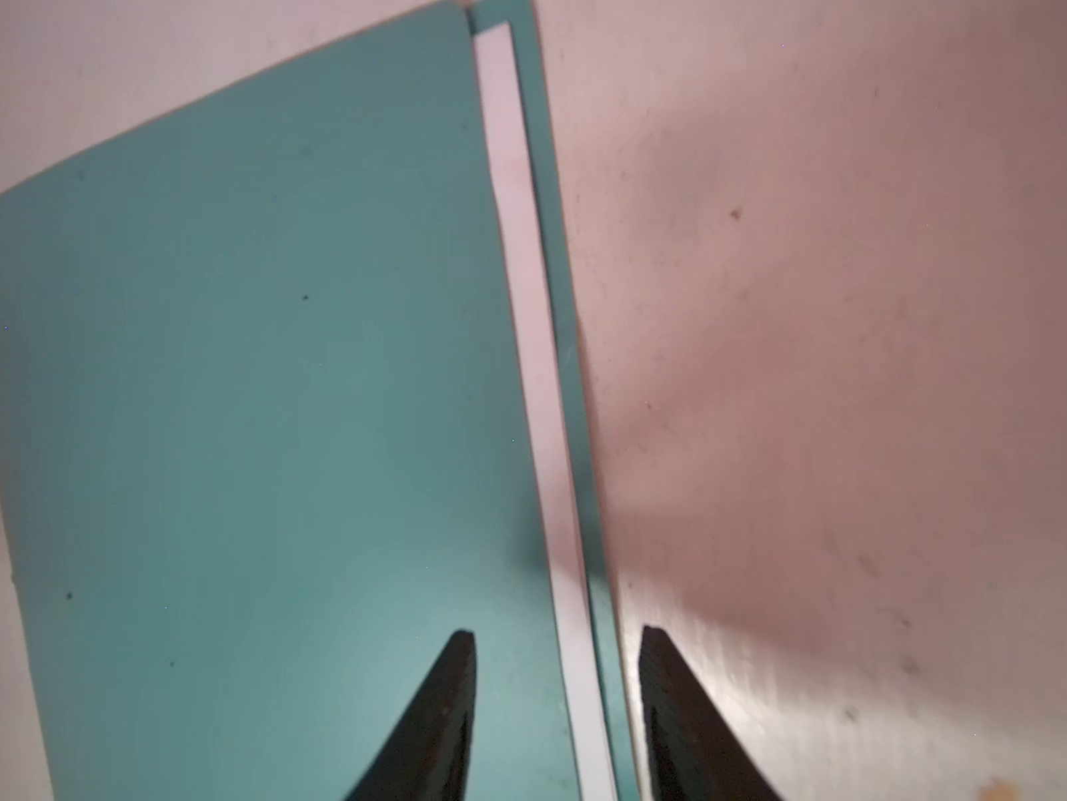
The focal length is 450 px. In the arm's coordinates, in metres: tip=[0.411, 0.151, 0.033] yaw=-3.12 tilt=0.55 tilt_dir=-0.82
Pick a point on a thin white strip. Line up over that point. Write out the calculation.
Thin white strip: at (493, 43)
Going straight down, the gripper lands at: (576, 608)
Error right in the image ≈ -0.021 m
Error up in the image ≈ 0.130 m
Image right, in the arm's axes = (cos(yaw), sin(yaw)) = (cos(-3.12), sin(-3.12)) = (-1.000, -0.022)
Image up, in the arm's axes = (-sin(yaw), cos(yaw)) = (0.022, -1.000)
Move = error right × image right + error up × image up = -0.021 × (-1.000, -0.022) + 0.130 × (0.022, -1.000) = (0.024, -0.130) m
Target = tip + move = (0.411, 0.151) + (0.024, -0.130) = (0.435, 0.021) m
Length of the move = √(0.024² + (-0.130)²) = 0.132 m
Lined up to begin with (within 0.02 m)? 0.132 ≥ 0.02, so no
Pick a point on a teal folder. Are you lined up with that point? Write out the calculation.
Teal folder: at (235, 290)
Going straight down, the gripper lands at: (576, 608)
Error right in the image ≈ -0.109 m
Error up in the image ≈ 0.079 m
Image right, in the arm's axes = (cos(yaw), sin(yaw)) = (cos(-3.12), sin(-3.12)) = (-1.000, -0.022)
Image up, in the arm's axes = (-sin(yaw), cos(yaw)) = (0.022, -1.000)
Move = error right × image right + error up × image up = -0.109 × (-1.000, -0.022) + 0.079 × (0.022, -1.000) = (0.111, -0.077) m
Target = tip + move = (0.411, 0.151) + (0.111, -0.077) = (0.522, 0.074) m
Length of the move = √(0.111² + (-0.077)²) = 0.135 m
Lined up (within 0.02 m)? 0.135 ≥ 0.02, so no
